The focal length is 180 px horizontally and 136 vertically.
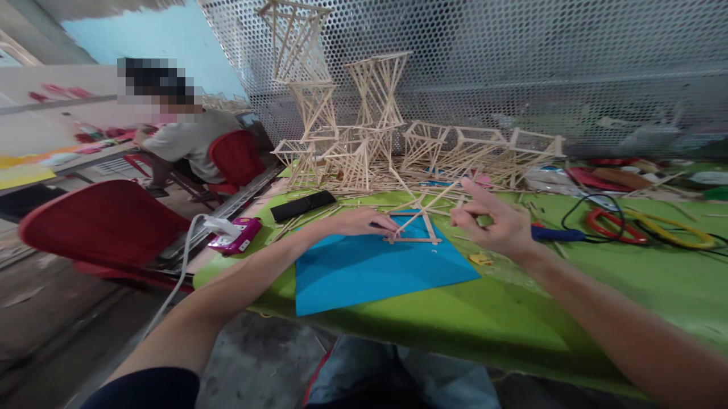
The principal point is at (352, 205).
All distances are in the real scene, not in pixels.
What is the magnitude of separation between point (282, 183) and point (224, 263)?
1.059 feet

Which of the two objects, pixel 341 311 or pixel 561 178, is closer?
pixel 341 311

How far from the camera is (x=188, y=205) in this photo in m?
1.750

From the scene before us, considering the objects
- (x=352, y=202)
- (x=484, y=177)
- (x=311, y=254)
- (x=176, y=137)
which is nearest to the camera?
(x=311, y=254)

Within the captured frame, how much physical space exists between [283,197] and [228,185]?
1.129m

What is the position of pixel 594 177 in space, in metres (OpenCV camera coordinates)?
(0.663, -0.101, 0.489)

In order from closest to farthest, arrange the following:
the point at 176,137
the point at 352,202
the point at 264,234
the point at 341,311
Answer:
the point at 341,311
the point at 264,234
the point at 352,202
the point at 176,137

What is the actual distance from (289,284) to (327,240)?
120 millimetres

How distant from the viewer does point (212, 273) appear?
0.330 metres

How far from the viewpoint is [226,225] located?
1.083 ft

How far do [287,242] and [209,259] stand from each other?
19.7 centimetres

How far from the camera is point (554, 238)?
0.327 meters

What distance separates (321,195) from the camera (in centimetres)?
67.3

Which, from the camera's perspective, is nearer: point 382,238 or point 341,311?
point 341,311

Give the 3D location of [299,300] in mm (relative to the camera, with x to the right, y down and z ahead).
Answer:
(-81, 197, 277)

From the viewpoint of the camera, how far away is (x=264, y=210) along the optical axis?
468 millimetres

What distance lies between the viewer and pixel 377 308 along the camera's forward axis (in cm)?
26.3

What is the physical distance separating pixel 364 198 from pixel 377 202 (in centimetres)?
3.7

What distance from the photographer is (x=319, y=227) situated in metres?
0.313

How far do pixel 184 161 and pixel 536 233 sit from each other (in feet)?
6.222

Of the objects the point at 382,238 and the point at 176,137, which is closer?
the point at 382,238

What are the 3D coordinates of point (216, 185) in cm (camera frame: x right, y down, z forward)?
(-106.7, -20.4, 141.2)

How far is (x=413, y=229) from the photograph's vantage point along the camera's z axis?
0.383m
